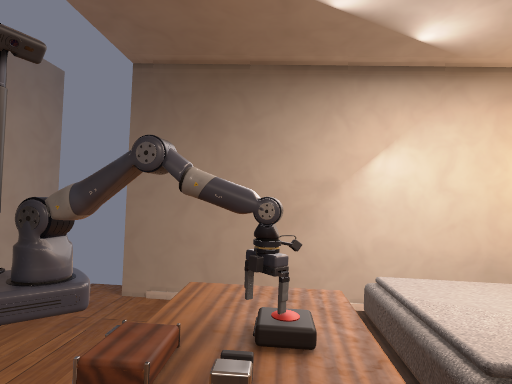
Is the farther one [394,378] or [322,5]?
[322,5]

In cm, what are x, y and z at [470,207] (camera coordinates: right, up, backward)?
(228.8, -16.5, -345.1)

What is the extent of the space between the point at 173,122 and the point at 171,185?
721mm

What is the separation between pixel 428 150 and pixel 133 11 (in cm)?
317.3

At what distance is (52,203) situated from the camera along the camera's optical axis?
850 mm

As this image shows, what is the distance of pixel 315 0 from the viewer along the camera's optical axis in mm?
2447

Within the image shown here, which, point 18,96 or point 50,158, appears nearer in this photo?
point 18,96

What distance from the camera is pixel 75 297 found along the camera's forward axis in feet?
2.825

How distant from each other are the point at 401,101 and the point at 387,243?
1.553 m

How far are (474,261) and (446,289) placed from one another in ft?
4.395

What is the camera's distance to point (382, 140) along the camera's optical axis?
3533 mm

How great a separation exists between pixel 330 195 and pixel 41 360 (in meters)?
2.876

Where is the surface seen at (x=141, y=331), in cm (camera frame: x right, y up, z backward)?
(-23.8, -29.0, -67.3)

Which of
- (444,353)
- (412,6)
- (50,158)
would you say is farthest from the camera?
(50,158)

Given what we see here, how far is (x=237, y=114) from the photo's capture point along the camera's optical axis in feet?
11.981

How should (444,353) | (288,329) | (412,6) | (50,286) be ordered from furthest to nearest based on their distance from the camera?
(412,6), (444,353), (50,286), (288,329)

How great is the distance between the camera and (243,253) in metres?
3.607

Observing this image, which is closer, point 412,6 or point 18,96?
point 412,6

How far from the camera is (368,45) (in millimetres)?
3110

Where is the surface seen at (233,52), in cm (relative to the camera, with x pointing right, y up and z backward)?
(-23.5, 145.4, -337.3)

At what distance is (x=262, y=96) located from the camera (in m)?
3.637

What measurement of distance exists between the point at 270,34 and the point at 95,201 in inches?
103.87

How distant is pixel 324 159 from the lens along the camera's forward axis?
11.717 feet
